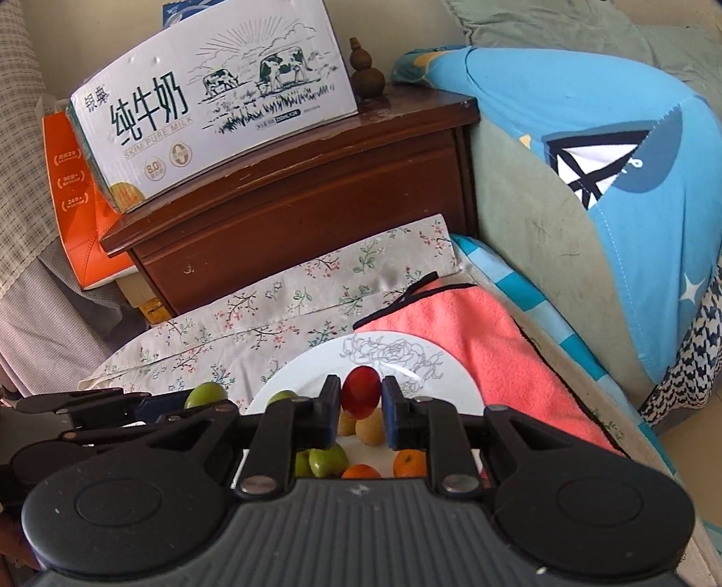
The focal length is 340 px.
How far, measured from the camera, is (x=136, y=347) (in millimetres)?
411

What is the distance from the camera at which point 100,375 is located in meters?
0.40

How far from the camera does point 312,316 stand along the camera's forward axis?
1.286ft

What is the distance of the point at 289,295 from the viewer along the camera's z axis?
15.84 inches

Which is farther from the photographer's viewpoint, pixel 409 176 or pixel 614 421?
pixel 409 176

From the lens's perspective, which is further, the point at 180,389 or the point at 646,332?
the point at 180,389

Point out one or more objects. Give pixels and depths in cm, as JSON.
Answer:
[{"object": "red tomato", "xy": [360, 392], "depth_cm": 13.2}]

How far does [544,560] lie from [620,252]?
229mm

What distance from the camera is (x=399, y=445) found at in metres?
0.09

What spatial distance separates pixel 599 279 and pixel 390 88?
45.9 cm

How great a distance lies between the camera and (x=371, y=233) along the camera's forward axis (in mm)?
426

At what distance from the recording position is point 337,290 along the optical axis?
1.299 ft

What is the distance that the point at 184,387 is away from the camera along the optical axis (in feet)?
1.15

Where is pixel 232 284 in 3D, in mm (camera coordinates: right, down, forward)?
(-168, -13, 429)

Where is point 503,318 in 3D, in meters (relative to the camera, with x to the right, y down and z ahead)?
(0.129, 0.022, 0.291)

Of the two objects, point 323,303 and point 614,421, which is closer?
point 614,421

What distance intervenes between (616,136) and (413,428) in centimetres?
21.2

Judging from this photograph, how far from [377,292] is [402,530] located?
0.36m
